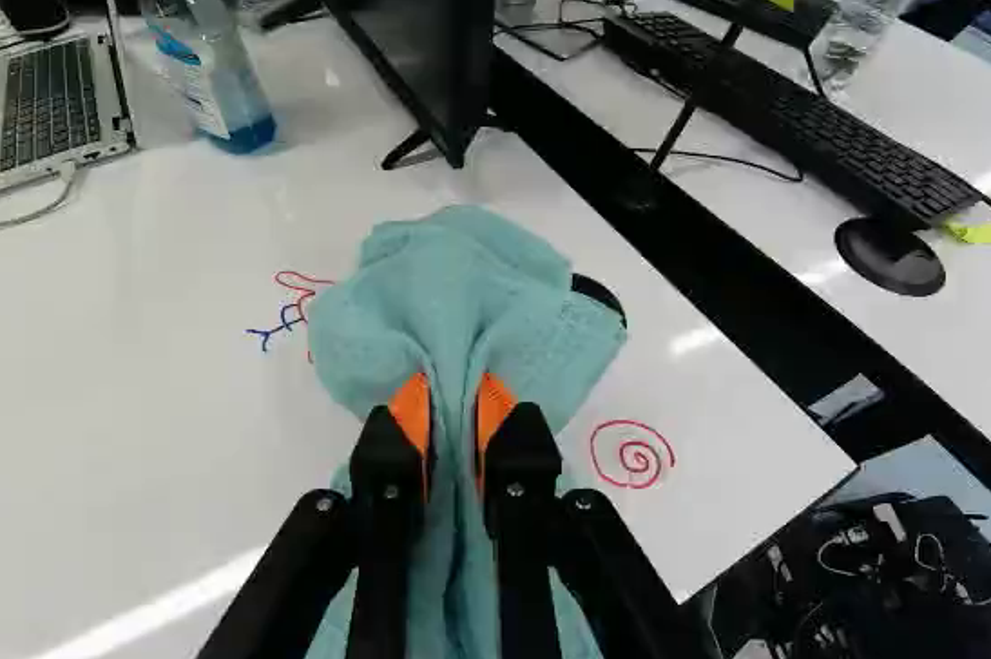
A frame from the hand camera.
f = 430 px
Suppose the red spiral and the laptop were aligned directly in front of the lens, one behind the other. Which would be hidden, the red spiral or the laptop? The laptop
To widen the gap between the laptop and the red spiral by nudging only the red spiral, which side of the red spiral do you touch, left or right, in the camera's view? Left
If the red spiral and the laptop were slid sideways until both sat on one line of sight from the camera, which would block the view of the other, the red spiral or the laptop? The red spiral
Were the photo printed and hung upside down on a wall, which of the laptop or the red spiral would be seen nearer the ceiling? The red spiral
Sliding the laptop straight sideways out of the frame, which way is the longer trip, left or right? Right
